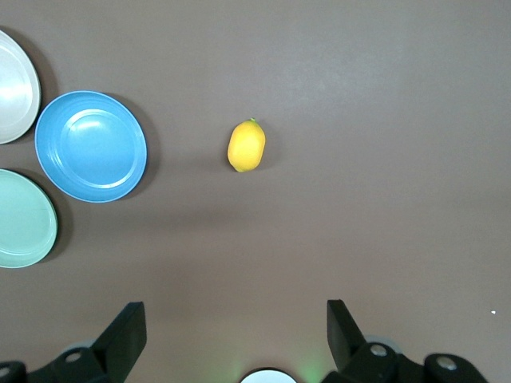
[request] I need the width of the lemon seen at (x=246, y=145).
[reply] around 2.3 in
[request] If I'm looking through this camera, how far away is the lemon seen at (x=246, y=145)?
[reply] around 19.9 in
